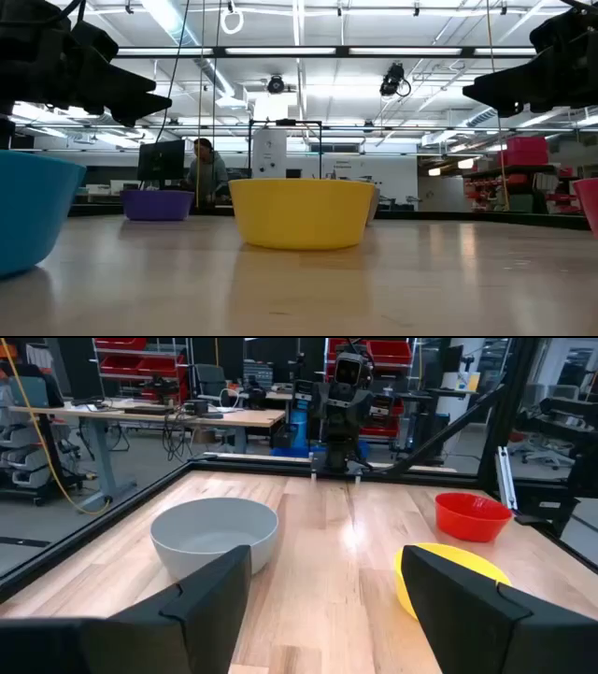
### Where is the grey bowl at column 215, row 535 left-right relative to the gripper fingers, and how far? Tell me briefly.
Should be 5.5 inches left.

### Estimate how far from the lens the grey bowl at column 215, row 535 is. Tell me briefly.
Looks like 17.8 inches.

